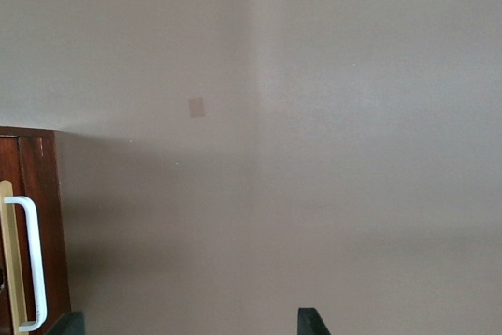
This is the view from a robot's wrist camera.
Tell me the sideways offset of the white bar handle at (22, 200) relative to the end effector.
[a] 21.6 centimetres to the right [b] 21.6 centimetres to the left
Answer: b
